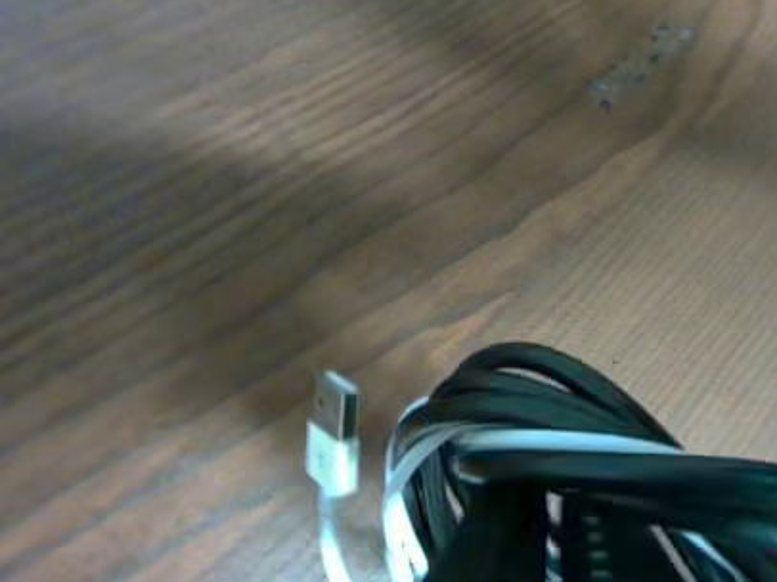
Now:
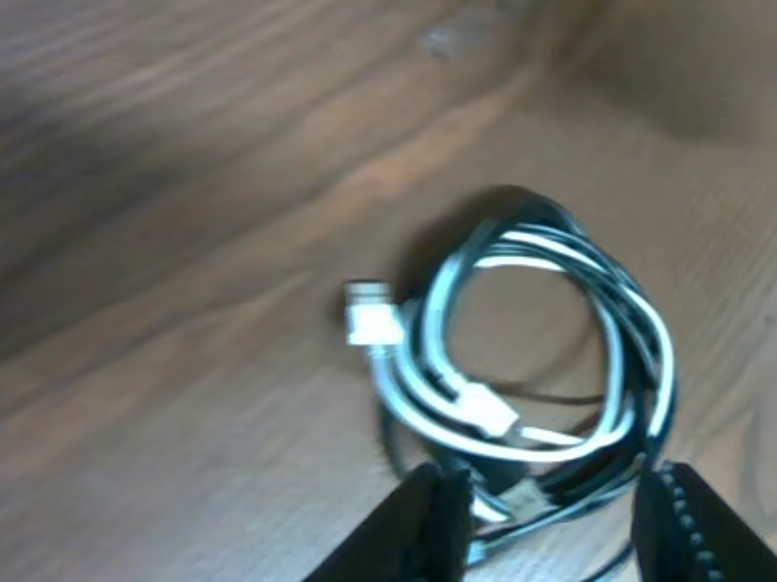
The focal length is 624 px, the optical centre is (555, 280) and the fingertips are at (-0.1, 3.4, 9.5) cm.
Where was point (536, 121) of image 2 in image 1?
[687, 162]
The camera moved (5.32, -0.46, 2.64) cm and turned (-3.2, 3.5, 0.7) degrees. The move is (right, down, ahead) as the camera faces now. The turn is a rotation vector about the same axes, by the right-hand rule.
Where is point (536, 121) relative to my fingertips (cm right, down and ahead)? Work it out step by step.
In image 1: (687, 162)
Lens distortion: small
Corrected for the turn = (687, 162) rotated by (3.2, -3.5, -0.7) degrees = (647, 126)
Parallax in x = 647 − 536 = 111 px
Pixels from centre = 647 − 555 = 92 px
Depth = (focal length × move right − pixels from centre × move ahead) / parallax = (624 × 5.32 − 92 × 2.64) / 111 = (3319.68 − 242.88) / 111 = 3076.8 / 111 = 27.7 cm
Right of the camera = (x − centre x) × depth / focal length = (536 − 555) × 27.7 / 624 = -0.8 cm
Down from the camera = (y − centre y) × depth / focal length = (121 − 280) × 27.7 / 624 = -7.1 cm
From the fingertips = (right, down, depth) − fingertips = (-0.8, -7.1, 27.7) − (-0.1, 3.4, 9.5) = (-0.7, -10.5, 18.2) cm
If I closed now, would that point be between the fingertips? no
